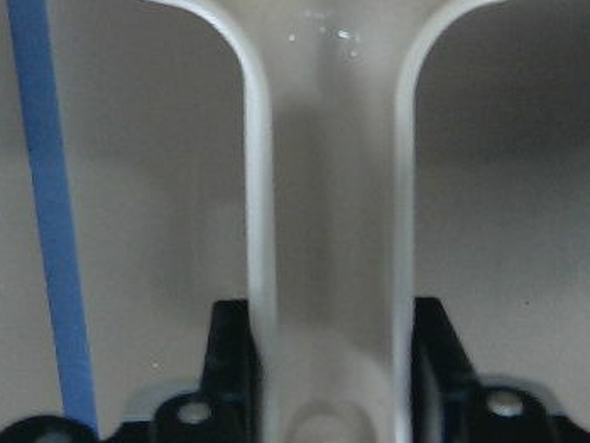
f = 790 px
[INFO] far object the surface at x=181, y=257 vs the surface at x=386, y=127: the surface at x=181, y=257
[INFO] distance between the surface at x=386, y=127 and the surface at x=519, y=210: 3.9 in
[INFO] the surface at x=38, y=410 z-depth: 9.7 in
[INFO] closer one (the surface at x=519, y=210, the surface at x=398, y=56): the surface at x=398, y=56
[INFO] range to the surface at x=38, y=98: 8.2 in
[INFO] distance the surface at x=38, y=98 to the surface at x=38, y=410: 3.9 in
